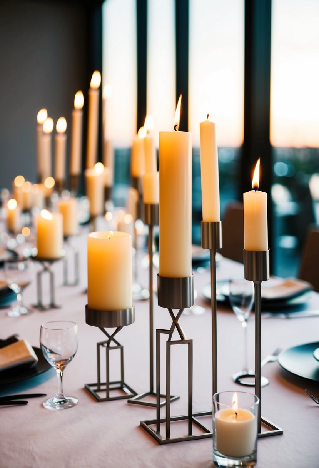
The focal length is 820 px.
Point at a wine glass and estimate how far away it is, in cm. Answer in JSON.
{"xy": [242, 314], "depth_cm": 147.9}
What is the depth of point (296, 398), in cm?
128.3
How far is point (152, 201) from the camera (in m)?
1.447
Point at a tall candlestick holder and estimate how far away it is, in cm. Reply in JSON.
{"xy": [151, 223], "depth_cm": 141.6}
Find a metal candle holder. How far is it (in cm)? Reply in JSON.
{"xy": [259, 275], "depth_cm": 111.8}
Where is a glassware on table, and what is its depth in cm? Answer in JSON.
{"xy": [59, 356], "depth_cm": 126.8}
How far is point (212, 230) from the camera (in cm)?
117.3
